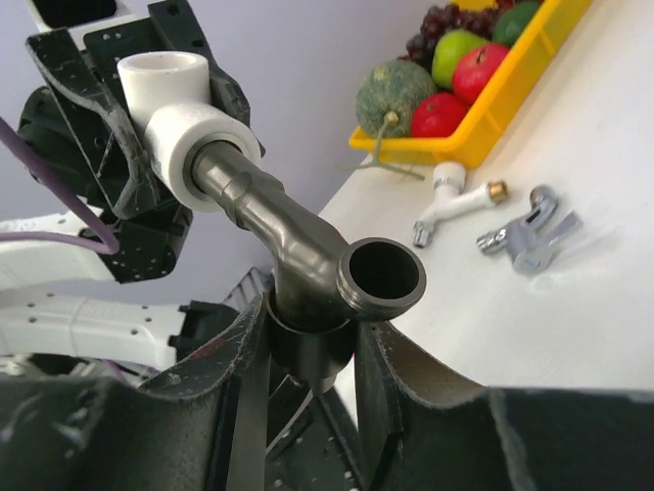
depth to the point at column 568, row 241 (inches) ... 13.6
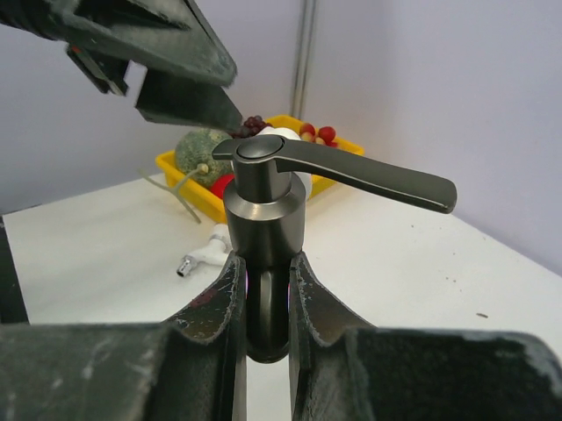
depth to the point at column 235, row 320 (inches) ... 3.2
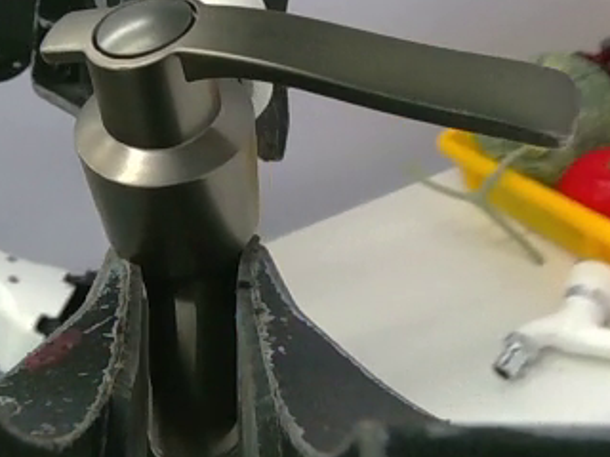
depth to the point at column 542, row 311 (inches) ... 22.5
